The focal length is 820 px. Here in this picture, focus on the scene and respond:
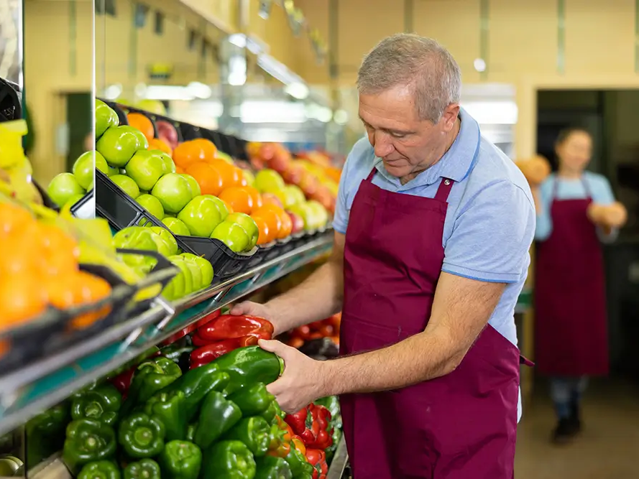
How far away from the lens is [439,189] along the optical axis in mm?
1959

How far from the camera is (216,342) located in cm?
186

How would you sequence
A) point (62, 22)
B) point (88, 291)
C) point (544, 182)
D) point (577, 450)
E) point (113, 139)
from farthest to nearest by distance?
point (544, 182)
point (577, 450)
point (113, 139)
point (62, 22)
point (88, 291)

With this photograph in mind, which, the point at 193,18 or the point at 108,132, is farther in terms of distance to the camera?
the point at 193,18

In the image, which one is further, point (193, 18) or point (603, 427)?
point (603, 427)

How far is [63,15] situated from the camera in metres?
1.52

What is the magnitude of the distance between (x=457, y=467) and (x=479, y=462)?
59 mm

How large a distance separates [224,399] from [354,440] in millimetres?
670

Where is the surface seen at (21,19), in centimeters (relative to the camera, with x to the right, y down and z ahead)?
(-49, -36, 135)

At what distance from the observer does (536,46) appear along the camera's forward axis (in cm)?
671

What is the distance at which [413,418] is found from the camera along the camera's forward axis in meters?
2.03

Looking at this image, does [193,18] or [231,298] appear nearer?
[231,298]

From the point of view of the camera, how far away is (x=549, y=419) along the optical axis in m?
6.19

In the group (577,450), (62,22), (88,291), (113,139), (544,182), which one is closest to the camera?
(88,291)

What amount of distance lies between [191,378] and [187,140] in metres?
1.12

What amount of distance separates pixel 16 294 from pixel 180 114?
117 inches

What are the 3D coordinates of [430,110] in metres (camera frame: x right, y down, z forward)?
(0.24, -0.28, 1.78)

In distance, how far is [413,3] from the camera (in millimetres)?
6805

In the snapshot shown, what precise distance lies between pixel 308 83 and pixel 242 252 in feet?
17.3

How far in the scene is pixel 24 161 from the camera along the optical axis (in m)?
1.17

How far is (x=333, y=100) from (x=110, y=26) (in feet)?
9.30

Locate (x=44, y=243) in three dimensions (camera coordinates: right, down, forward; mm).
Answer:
(-330, 5, 978)

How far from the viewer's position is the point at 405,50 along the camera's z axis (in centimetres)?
178
